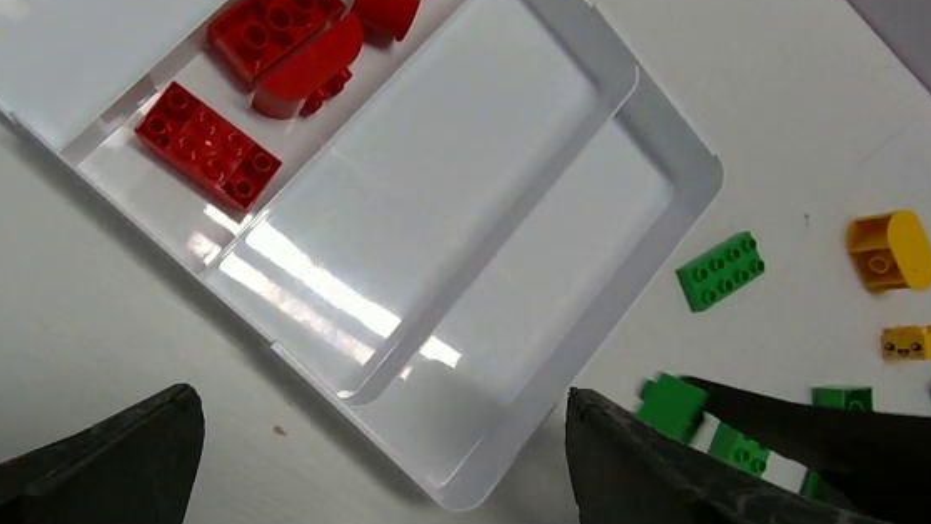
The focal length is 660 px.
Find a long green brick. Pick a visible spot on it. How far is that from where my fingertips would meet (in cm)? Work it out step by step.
Where the fingertips would meet: at (381, 402), depth ≈ 14.9 cm
Long green brick: at (734, 264), depth ≈ 44.2 cm
Forward = object depth - fingertip depth = 44.2 - 14.9 = 29.3 cm
Right of the fingertips ≈ 23.0 cm
Down from the fingertips ≈ -6.0 cm
Distance = √(forward² + right² + down²) = √(29.3² + 23.0² + (-6.0)²) = 37.7 cm
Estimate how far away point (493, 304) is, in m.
0.387
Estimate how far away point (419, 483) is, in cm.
33.7
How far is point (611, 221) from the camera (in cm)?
41.7
